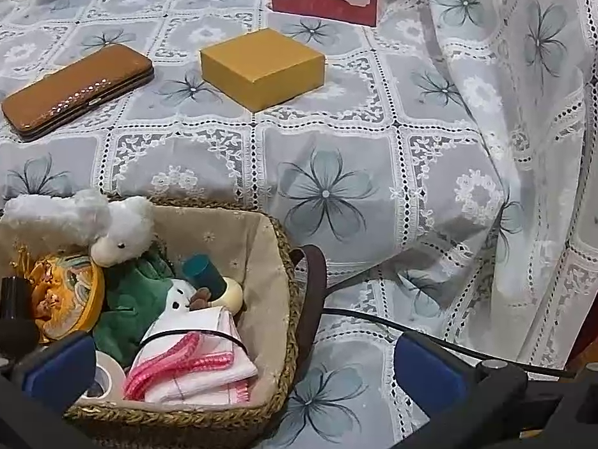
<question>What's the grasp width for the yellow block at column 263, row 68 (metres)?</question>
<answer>Best guess: 0.10 metres.</answer>
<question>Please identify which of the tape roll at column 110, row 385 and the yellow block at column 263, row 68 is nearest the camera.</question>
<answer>The tape roll is nearer.</answer>
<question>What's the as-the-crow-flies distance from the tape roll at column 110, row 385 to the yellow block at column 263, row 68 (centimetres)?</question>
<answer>roughly 29 centimetres</answer>
